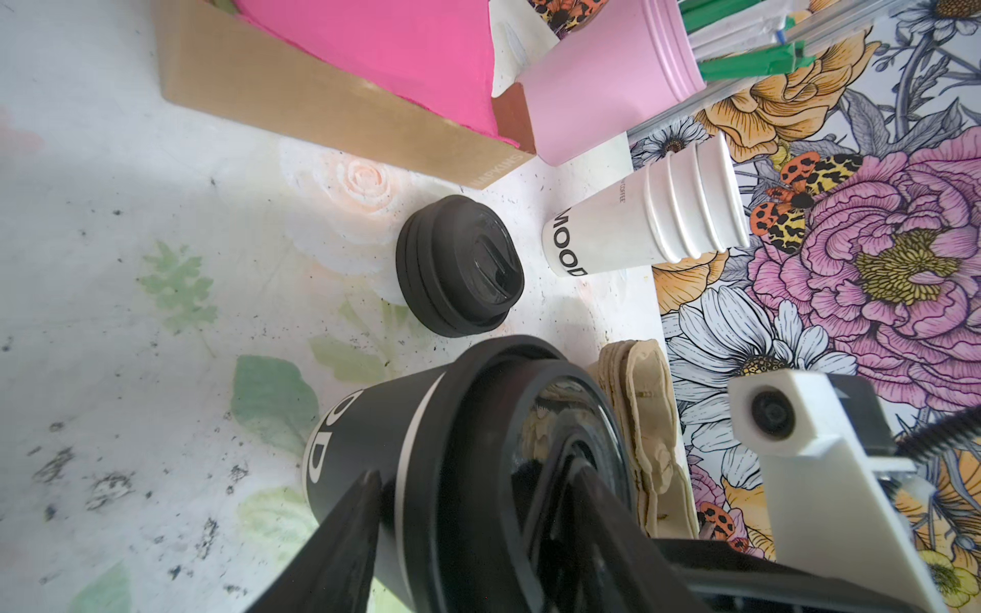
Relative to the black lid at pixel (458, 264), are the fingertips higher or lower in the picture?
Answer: The fingertips are lower in the picture.
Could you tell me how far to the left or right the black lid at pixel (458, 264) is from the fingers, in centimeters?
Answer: Roughly 1.3 cm left for the black lid at pixel (458, 264).
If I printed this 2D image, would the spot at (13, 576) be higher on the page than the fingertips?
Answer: No.
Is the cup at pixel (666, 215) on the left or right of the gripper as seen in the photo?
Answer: Right, as far as I can tell.
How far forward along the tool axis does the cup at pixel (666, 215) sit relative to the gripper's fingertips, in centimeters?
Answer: The cup at pixel (666, 215): 20.5 cm.
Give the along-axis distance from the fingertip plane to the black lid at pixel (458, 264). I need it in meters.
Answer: About 0.123 m along the axis.
